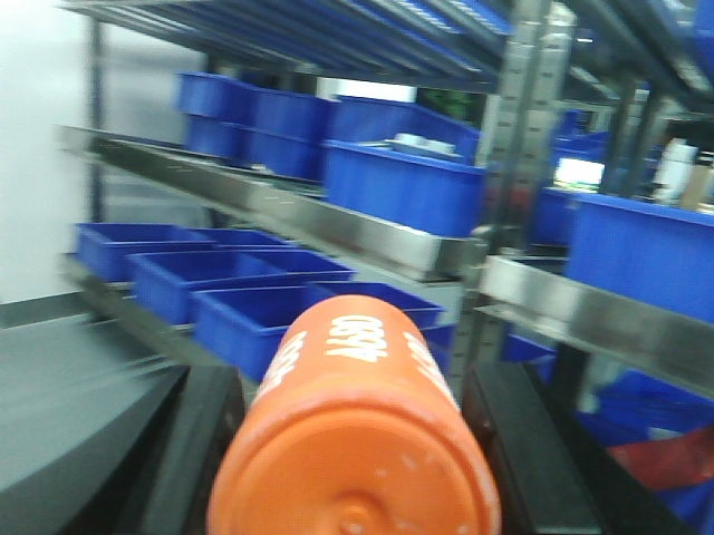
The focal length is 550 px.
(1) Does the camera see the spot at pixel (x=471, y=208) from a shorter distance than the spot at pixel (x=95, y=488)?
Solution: No
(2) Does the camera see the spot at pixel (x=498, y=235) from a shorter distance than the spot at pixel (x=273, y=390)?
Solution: No
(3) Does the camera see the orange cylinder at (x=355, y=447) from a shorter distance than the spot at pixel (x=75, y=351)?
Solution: Yes
